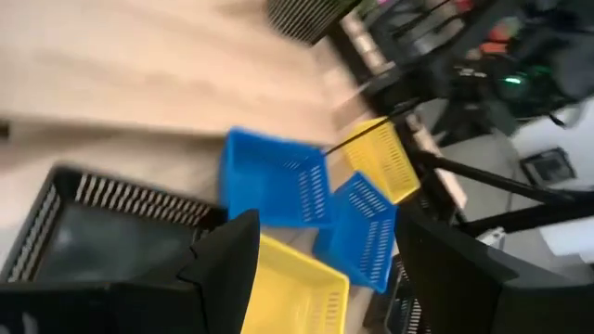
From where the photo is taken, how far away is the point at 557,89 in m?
0.38

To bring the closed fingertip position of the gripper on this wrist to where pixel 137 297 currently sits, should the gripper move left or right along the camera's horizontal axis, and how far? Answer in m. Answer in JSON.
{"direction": "left", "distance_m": 0.032}

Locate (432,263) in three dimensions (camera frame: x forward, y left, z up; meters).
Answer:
(0.081, -0.036, -0.025)

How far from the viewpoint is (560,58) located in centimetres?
37.2

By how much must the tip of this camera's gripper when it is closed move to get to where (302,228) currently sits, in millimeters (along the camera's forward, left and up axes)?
(332, 7, -67)

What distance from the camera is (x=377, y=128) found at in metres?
0.61

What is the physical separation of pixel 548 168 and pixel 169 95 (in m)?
4.62

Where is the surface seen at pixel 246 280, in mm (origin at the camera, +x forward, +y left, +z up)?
(87, 16, -32)

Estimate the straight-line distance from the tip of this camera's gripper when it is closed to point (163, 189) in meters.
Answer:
0.22

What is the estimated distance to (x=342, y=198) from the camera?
19.01 inches

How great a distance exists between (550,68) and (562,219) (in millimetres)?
362

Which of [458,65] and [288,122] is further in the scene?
[458,65]

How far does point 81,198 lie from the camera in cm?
27.7

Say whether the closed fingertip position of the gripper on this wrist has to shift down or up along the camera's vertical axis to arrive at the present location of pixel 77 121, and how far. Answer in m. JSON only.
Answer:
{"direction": "up", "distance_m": 0.063}

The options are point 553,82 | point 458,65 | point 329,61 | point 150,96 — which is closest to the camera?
point 150,96

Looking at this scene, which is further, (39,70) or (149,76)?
(149,76)

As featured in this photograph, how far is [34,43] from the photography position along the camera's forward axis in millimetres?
268

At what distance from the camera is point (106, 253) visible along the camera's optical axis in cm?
28.1

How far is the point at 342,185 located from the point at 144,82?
1.132 feet

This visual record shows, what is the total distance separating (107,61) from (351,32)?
598 millimetres

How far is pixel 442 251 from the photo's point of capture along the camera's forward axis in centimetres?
7.6

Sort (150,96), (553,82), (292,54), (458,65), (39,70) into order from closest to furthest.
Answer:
(39,70), (150,96), (553,82), (292,54), (458,65)

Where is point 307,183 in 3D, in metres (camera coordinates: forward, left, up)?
(0.448, -0.011, -0.020)

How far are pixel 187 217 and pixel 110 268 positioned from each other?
8.2 cm

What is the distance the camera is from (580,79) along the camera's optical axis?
1.187 feet

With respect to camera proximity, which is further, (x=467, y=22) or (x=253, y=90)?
(x=467, y=22)

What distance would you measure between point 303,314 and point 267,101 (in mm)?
292
